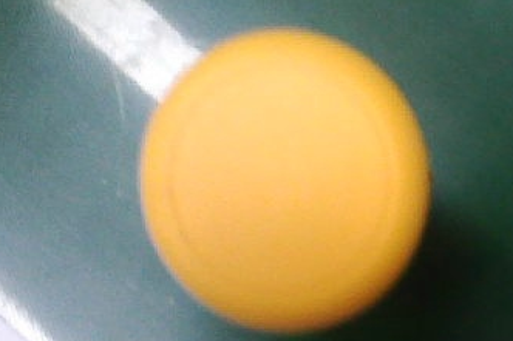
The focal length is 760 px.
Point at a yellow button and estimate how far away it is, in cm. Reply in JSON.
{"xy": [285, 179], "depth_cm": 8.4}
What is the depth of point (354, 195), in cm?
8.3
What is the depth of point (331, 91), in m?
0.084
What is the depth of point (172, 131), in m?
0.086
